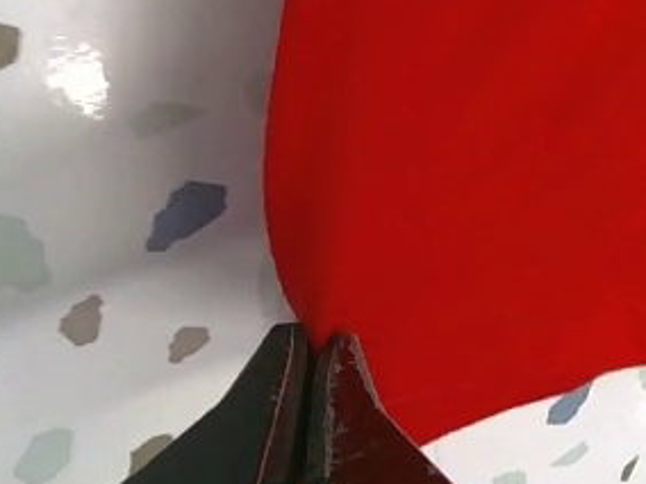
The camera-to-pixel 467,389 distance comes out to 9.6 inches.
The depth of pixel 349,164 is 7.7 inches.
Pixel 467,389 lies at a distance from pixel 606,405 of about 2.5 inches.
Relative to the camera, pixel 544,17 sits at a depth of 8.0 inches.
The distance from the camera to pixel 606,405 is 11.0 inches.
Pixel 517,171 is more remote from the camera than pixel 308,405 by 4.3 inches.
